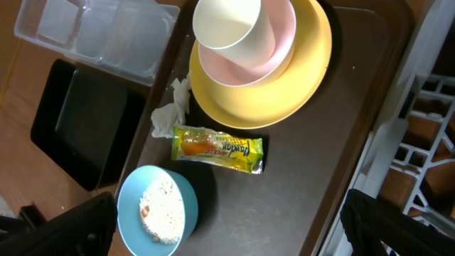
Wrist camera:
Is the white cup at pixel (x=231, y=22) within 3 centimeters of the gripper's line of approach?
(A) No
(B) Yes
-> (A) No
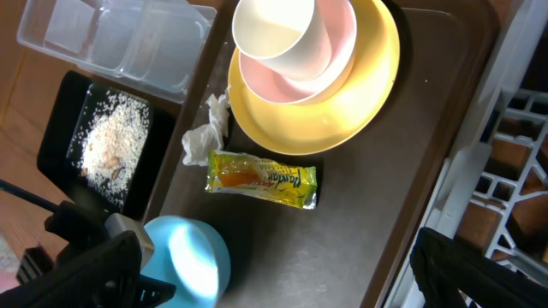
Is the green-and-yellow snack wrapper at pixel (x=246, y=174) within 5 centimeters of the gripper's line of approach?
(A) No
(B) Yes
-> (A) No
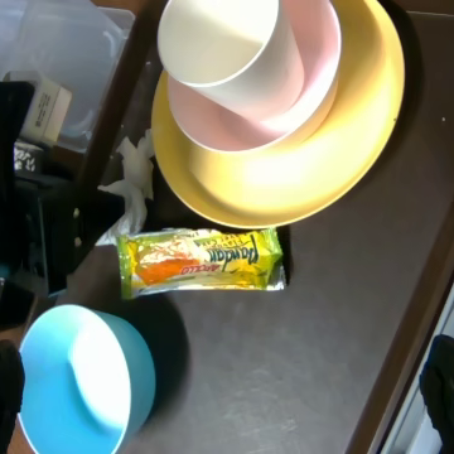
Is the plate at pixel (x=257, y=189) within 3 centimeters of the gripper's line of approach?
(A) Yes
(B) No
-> (B) No
